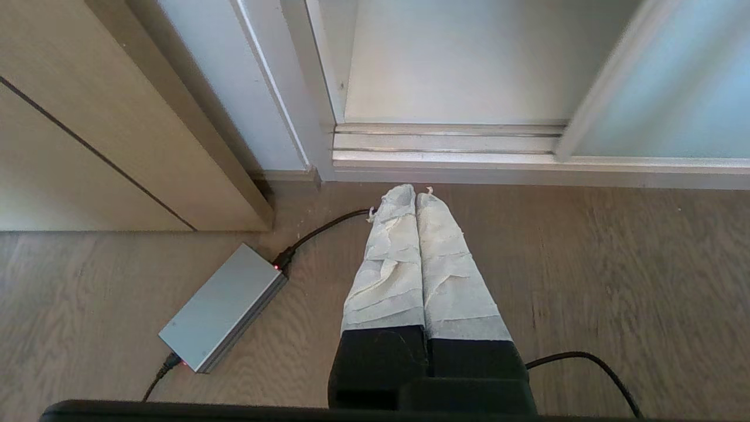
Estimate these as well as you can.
1. Is the grey box @ (201,333) more than 5.9 centimeters in width?
yes
2. The grey box @ (201,333): how long in cm? No need to be exact.
approx. 21 centimeters
3. So how far away from us is the grey box @ (201,333) in this picture in cm? No need to be exact.
approx. 65 centimeters
